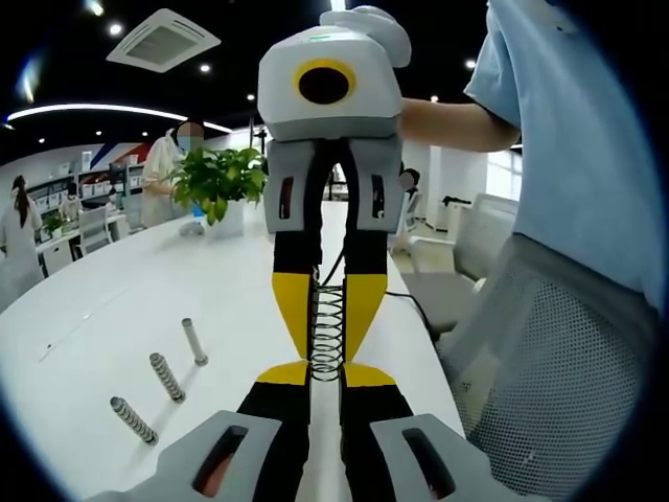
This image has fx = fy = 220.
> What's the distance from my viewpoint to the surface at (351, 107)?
9.1 cm.
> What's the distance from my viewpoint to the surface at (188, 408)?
13.9 cm.
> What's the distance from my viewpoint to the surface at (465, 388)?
18.3 cm.
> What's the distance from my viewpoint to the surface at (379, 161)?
11.4 cm.
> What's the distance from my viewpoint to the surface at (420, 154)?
429.0 cm.
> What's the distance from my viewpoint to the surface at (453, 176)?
379.2 cm.
